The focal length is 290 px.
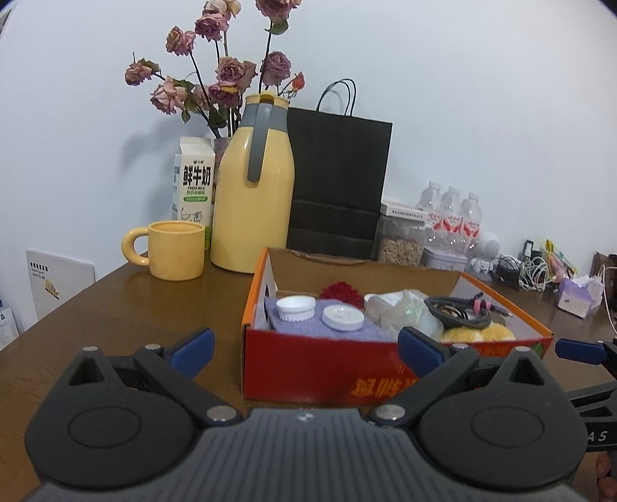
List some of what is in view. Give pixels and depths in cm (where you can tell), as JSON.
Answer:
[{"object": "seed jar", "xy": [401, 239], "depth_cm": 61.0}, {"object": "yellow mug", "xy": [176, 249], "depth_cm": 39.8}, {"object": "purple cloth", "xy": [309, 328]}, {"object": "black paper bag", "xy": [338, 185], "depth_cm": 59.6}, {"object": "red flower", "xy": [341, 292], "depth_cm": 38.4}, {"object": "milk carton", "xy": [194, 185], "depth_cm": 53.1}]

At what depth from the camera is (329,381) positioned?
0.675 feet

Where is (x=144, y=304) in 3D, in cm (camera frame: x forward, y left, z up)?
(32.5, 20.8, -6.0)

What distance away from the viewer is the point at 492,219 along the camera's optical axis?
0.723m

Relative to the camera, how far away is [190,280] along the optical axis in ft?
1.392

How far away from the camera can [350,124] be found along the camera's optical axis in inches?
22.12

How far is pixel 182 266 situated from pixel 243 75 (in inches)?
14.20

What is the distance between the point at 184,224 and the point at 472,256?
734mm

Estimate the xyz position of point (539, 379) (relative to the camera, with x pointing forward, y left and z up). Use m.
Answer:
(0.063, -0.075, -0.039)

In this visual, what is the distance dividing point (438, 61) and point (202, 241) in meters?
0.759

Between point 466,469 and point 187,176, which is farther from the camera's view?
point 187,176

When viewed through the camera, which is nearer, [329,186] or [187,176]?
[187,176]

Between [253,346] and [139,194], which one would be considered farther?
[139,194]

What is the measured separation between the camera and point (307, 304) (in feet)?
0.941

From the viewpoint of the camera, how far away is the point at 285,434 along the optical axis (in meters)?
0.053

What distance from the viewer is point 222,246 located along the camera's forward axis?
482mm

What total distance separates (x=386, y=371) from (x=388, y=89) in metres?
0.689

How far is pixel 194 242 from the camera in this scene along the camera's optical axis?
1.364ft
